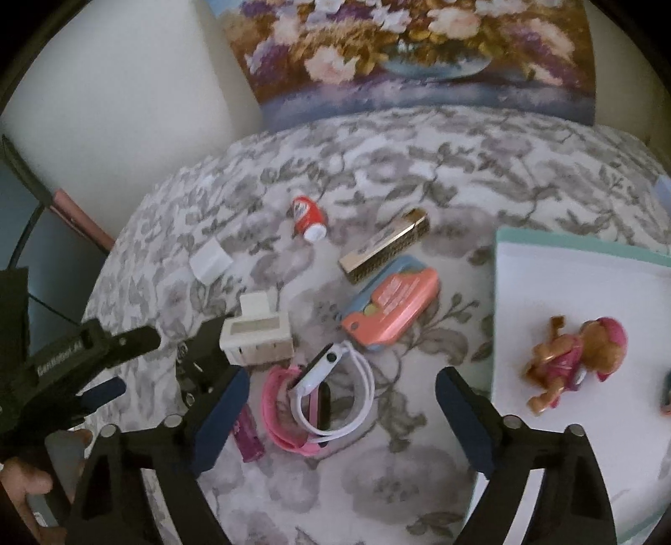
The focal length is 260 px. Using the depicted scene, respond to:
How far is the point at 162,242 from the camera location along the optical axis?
0.362 m

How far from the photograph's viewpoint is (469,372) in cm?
14.7

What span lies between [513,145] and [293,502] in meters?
0.416

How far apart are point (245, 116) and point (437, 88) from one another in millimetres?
397

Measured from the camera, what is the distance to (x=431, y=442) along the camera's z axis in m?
0.135

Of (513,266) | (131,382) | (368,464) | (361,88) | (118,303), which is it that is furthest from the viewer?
(118,303)

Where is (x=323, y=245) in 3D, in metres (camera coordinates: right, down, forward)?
(-0.016, -0.046, 0.233)

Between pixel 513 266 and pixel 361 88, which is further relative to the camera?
pixel 361 88

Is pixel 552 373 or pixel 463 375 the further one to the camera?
pixel 463 375

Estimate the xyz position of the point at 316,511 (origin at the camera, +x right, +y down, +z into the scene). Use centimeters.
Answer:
(-1.6, 15.0, 13.2)

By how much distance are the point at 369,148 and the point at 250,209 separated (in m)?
0.168

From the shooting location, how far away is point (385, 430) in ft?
0.487

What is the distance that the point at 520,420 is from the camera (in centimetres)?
6.4

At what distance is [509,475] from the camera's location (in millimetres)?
45

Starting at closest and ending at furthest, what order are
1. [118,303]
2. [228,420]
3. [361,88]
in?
[228,420] → [361,88] → [118,303]

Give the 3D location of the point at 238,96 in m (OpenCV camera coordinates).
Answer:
(-0.214, -0.421, 0.392)

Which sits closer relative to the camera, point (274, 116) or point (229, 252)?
point (229, 252)

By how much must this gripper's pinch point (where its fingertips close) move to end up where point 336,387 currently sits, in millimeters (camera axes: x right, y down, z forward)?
(-4, 28, 43)

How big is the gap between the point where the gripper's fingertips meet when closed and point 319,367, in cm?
1.5

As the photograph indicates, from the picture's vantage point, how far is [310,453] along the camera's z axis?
143 mm

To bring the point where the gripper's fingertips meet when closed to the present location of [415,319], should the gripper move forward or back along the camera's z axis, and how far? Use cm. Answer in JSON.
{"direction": "forward", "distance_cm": 3.9}

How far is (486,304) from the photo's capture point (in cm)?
16.3

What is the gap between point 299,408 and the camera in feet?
0.431

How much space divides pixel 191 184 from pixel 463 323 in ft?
1.775

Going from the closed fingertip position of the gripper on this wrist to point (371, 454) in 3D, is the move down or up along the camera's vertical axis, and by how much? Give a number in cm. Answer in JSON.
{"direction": "down", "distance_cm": 6.6}

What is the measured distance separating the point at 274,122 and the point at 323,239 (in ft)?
1.068

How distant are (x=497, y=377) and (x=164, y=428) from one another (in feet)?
0.573
